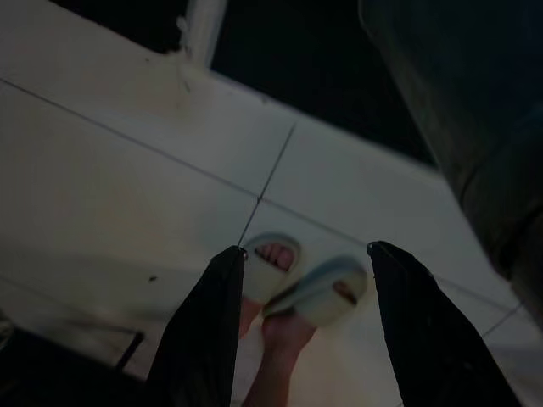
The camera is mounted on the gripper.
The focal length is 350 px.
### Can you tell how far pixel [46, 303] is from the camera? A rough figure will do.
98cm

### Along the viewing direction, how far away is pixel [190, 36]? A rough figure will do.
66cm

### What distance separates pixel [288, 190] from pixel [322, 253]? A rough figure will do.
17cm

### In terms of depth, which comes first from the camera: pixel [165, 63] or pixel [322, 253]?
pixel [165, 63]

